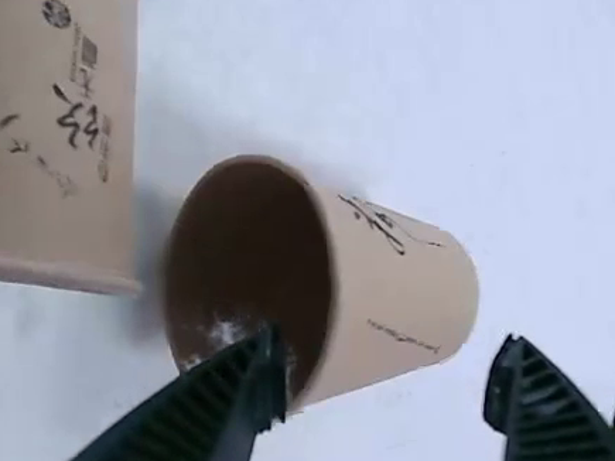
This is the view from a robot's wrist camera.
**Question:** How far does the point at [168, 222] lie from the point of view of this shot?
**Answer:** approx. 0.202 metres

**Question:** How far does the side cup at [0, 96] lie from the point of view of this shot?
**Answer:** approx. 0.110 metres

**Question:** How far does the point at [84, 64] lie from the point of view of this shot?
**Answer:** approx. 0.124 metres

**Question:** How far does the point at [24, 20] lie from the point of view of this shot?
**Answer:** approx. 0.114 metres

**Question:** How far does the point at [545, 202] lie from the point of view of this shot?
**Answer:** approx. 0.332 metres

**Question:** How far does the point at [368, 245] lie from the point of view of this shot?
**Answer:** approx. 0.157 metres

